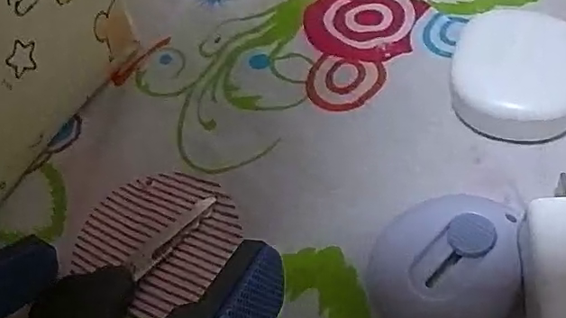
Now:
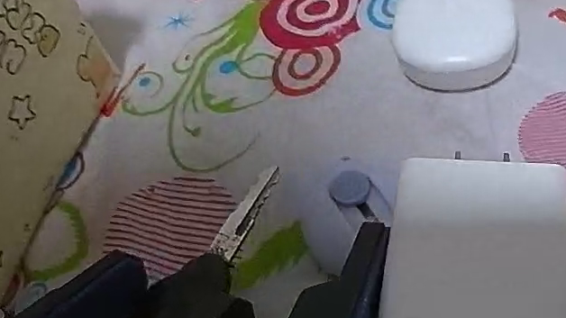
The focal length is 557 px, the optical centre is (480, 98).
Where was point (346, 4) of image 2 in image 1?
[401, 21]
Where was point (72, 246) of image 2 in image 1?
[46, 218]
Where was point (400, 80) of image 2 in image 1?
[449, 117]
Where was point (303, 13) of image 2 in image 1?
[352, 21]
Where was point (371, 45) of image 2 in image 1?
[422, 71]
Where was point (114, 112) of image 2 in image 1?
[124, 82]
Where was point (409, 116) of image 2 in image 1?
[452, 159]
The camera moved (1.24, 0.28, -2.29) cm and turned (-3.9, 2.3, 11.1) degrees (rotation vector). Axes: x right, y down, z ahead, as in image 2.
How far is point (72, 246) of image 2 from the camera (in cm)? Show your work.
In image 1: (46, 218)
Lens distortion: too large to triangulate
Estimated depth ≈ 15.9 cm
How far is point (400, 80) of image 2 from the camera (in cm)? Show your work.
In image 1: (449, 117)
Lens distortion: small
Corrected for the turn = (449, 117) rotated by (3.9, -2.3, -11.1) degrees = (427, 87)
Shift in x = 427 - 400 = 27 px
Pixels from centre = 427 - 480 = -53 px
Depth = (focal length × move right - pixels from centre × move ahead) / shift = (557 × 1.24 - (-53) × (-2.29)) / 27 = (690.68 - 121.37) / 27 = 569.31 / 27 = 21.1 cm
